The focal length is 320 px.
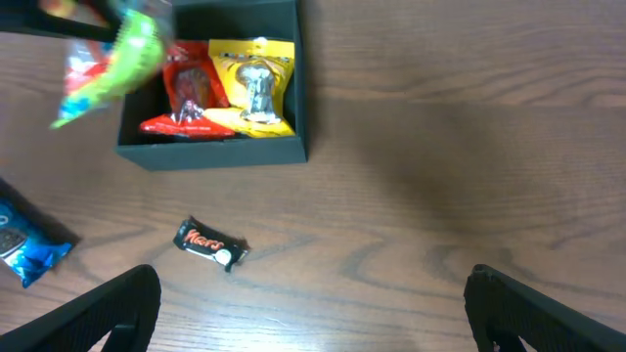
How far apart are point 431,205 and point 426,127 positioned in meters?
0.099

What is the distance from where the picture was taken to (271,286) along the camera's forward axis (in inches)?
13.92

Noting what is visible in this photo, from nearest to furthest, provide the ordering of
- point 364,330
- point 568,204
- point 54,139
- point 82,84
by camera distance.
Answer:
point 82,84 → point 364,330 → point 568,204 → point 54,139

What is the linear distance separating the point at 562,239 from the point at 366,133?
0.247 metres

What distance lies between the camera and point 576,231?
0.347 meters

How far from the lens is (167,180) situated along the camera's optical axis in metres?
0.399

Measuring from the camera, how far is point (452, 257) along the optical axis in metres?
0.349

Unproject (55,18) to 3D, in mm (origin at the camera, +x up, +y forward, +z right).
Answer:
(94, 188, -152)

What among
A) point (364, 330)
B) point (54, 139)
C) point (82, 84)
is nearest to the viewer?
point (82, 84)

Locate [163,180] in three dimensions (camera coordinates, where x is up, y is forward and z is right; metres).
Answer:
(-0.007, 0.400, -0.185)

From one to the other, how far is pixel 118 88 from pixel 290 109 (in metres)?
0.210

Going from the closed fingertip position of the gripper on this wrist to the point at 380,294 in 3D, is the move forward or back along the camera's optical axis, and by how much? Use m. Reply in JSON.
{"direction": "forward", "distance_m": 0.248}

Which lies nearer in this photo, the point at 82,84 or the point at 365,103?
the point at 82,84

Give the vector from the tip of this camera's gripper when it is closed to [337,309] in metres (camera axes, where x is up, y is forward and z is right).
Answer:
(-0.111, 0.247, 0.030)

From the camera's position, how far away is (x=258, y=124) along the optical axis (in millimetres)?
352

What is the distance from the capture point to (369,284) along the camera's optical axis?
0.347 meters

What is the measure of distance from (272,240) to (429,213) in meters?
0.184

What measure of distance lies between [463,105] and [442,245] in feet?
0.593

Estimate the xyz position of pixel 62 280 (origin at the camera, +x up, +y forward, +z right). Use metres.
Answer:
(-0.125, 0.372, -0.294)

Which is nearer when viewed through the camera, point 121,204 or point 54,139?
point 121,204

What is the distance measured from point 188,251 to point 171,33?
0.238 m

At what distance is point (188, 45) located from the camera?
411 mm

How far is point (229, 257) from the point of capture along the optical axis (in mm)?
343

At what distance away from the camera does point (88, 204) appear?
0.397 m

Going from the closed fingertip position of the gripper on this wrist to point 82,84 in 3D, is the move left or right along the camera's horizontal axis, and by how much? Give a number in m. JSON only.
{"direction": "left", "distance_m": 0.176}

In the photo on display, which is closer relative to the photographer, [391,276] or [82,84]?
[82,84]

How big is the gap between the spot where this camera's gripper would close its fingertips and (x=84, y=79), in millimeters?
253
